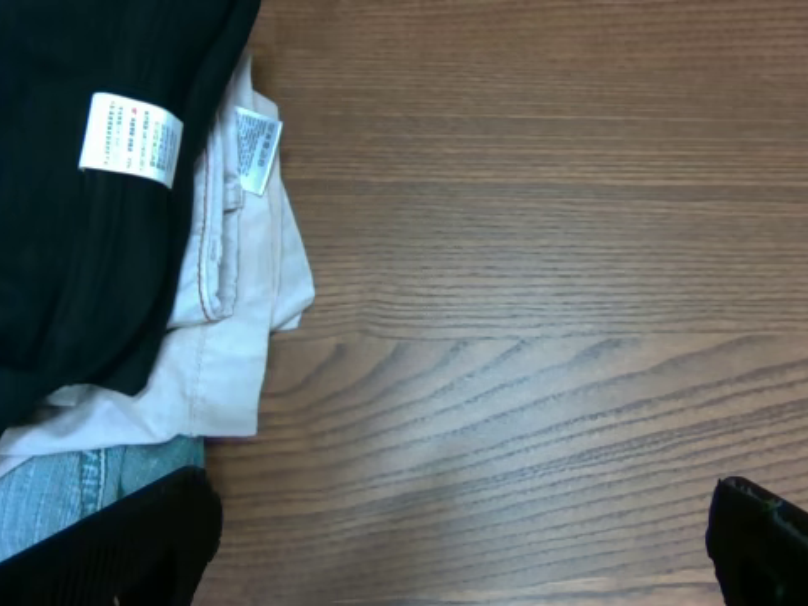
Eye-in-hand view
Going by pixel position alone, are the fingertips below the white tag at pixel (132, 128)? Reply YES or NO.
YES.
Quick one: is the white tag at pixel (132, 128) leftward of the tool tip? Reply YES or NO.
YES.
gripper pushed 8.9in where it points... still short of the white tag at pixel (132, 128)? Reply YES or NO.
NO.
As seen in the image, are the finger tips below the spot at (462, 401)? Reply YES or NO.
YES.
